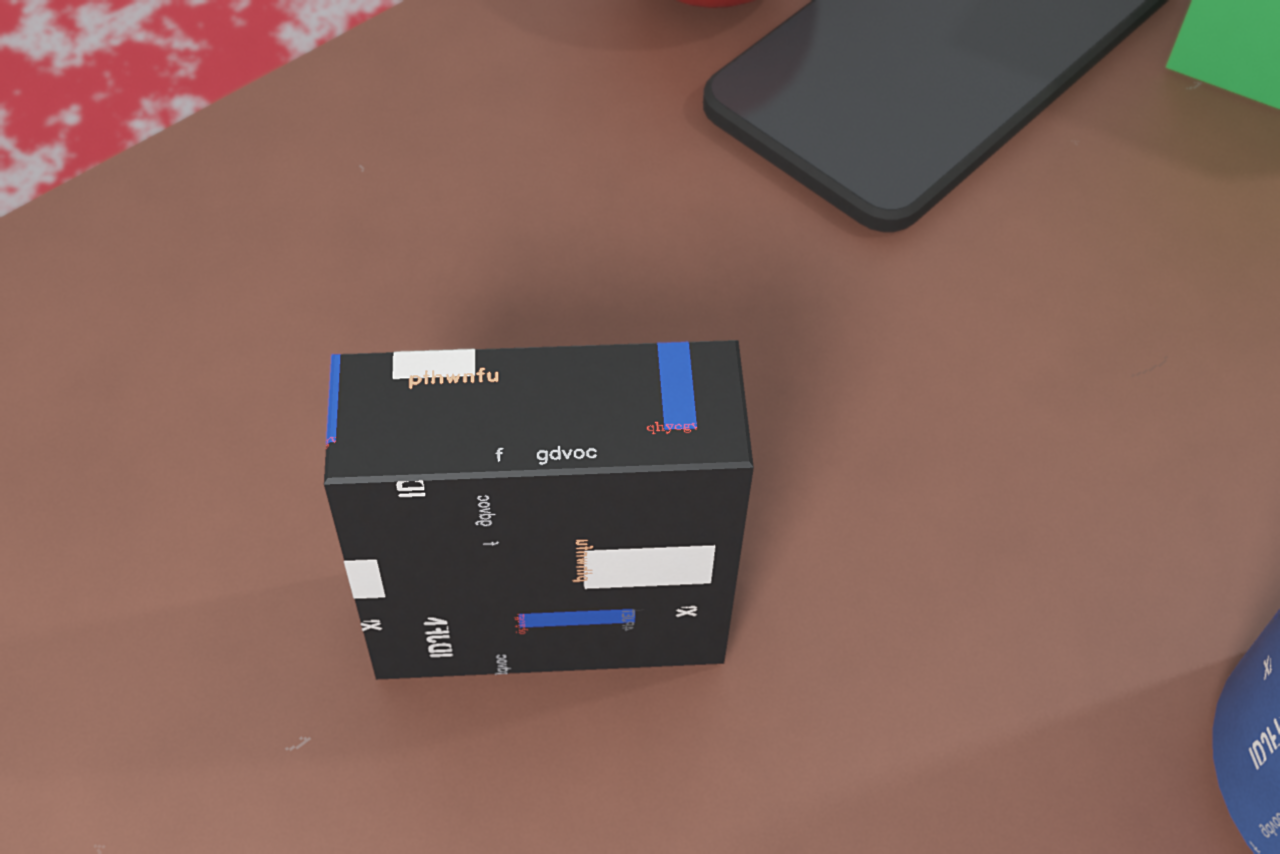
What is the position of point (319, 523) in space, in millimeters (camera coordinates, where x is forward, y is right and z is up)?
(362, -73, -22)

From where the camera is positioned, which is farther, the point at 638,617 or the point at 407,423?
the point at 638,617

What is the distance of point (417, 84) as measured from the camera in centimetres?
44.1

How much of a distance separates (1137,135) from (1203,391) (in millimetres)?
86

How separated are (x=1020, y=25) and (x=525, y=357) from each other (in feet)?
0.741

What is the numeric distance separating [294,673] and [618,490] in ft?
0.329

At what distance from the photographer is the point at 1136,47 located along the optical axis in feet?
1.494

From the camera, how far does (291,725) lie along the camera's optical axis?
1.096 feet

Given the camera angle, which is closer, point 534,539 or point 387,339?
point 534,539

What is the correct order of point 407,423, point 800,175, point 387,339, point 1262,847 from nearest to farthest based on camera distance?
point 407,423 → point 1262,847 → point 387,339 → point 800,175

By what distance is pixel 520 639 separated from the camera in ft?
1.076

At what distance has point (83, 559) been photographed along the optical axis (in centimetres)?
35.5

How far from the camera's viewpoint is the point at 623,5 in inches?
18.13

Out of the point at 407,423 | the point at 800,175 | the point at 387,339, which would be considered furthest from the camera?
the point at 800,175

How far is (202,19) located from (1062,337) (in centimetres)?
130.7

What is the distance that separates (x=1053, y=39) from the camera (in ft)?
1.458

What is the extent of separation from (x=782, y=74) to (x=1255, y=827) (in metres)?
0.228

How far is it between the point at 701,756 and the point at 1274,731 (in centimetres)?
11.2

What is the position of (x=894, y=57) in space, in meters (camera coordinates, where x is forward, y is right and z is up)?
(0.439, 0.070, 0.102)

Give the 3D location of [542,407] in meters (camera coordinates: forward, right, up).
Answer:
(0.284, -0.017, 0.003)

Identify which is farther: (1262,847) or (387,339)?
(387,339)

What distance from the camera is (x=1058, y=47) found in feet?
1.452

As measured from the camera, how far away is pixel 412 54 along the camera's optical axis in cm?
44.7
